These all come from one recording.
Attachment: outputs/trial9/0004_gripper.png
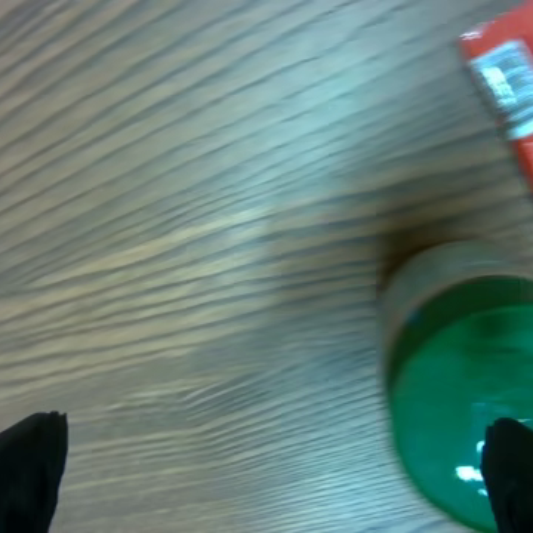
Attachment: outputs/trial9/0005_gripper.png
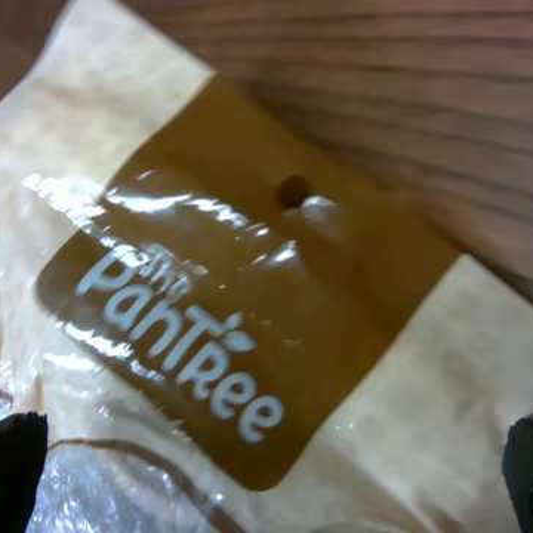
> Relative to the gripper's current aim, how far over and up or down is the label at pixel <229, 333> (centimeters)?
Left by 1.2 centimetres / up by 0.2 centimetres.
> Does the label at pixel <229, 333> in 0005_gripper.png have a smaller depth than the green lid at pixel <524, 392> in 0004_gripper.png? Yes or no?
No.
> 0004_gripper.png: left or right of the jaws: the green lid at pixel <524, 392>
Right.
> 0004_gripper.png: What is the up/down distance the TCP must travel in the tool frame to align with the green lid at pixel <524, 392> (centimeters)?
Up by 0.2 centimetres.
